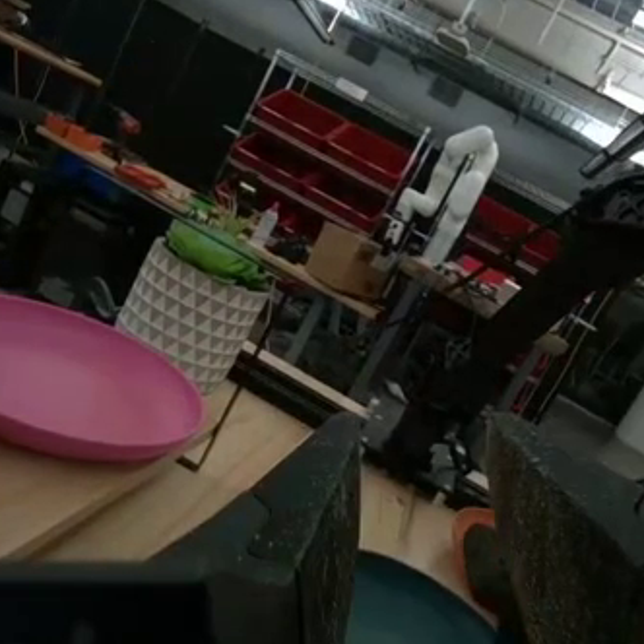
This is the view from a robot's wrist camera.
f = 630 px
> By how much should the gripper move forward to bring its tips level with the magenta plate at (63, 386)?
Options: 31.9cm | 64.8cm
31.9cm
> Looking at the image, how far left or right of the fingertips is the magenta plate at (63, 386)?
Options: 23.9cm to the right | 23.9cm to the left
23.9cm to the left
